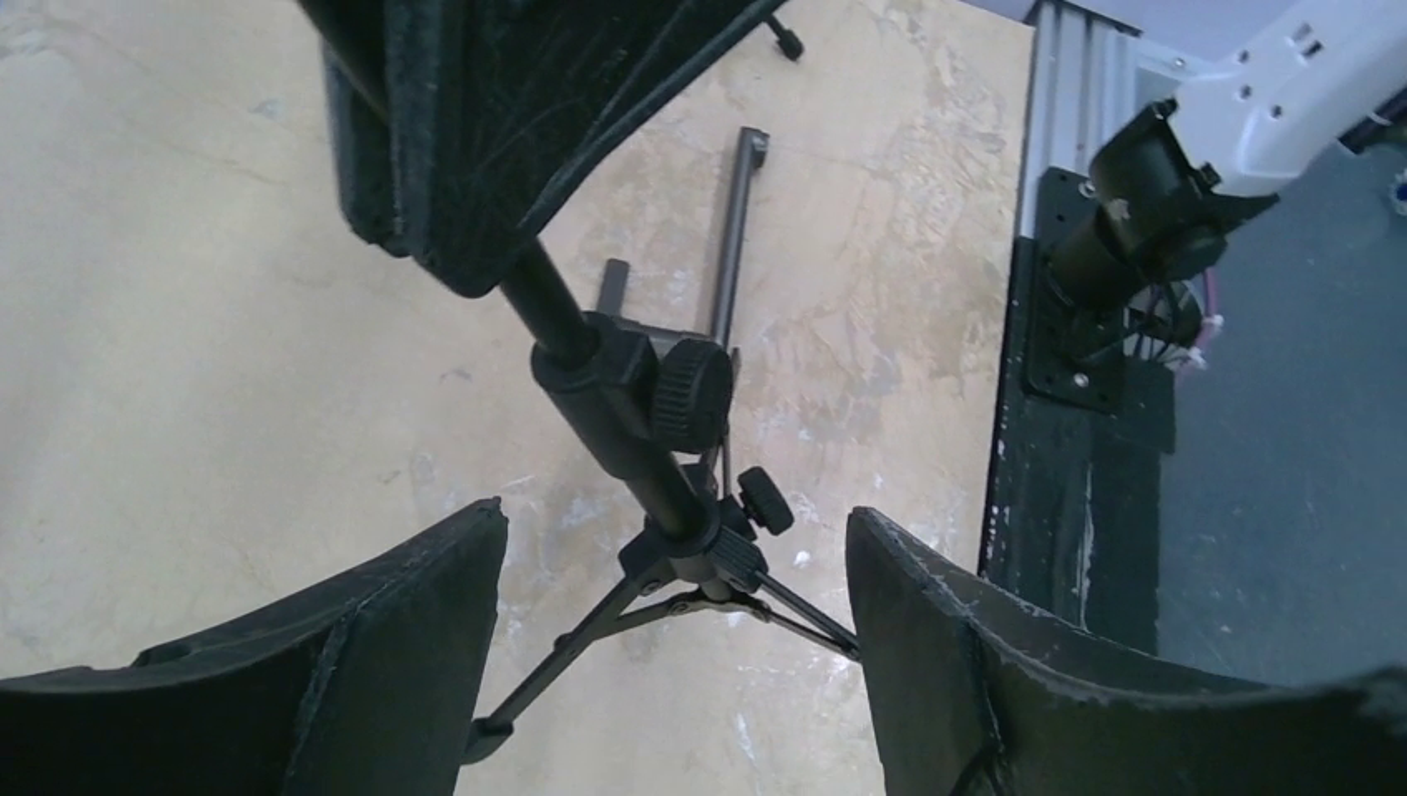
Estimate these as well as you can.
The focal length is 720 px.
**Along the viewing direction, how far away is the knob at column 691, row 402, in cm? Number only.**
13.2

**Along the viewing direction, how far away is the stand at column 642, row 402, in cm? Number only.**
13.8

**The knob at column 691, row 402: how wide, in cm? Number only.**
1.4

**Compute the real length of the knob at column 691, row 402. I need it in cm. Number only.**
2.2

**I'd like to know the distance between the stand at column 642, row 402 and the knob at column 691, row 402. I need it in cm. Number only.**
1.2

